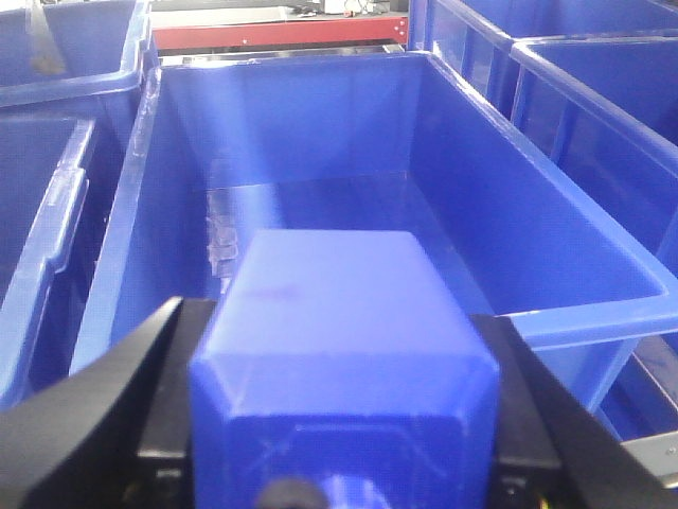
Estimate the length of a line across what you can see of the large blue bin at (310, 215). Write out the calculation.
Physical span: about 36.6 cm
Opposite edges: (114, 202), (632, 238)
Span in pixels = sqrt((632 - 114)^2 + (238 - 202)^2) = 519 px
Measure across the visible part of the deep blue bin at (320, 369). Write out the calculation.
Physical span: about 4.2 cm
Opposite edges: (191, 369), (498, 369)
Span in pixels = 498 - 191 = 307 px
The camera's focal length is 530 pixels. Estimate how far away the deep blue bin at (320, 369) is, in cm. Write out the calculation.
Distance from the camera = focal length * physical span / span in pixels = 530 * 4.2 / 307 = 7.3 cm
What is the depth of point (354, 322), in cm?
8.6
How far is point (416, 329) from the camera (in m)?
0.084
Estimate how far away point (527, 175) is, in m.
0.446
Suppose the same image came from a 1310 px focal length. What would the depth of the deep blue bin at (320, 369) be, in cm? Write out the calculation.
Distance from the camera = focal length * physical span / span in pixels = 1310 * 4.2 / 307 = 17.9 cm
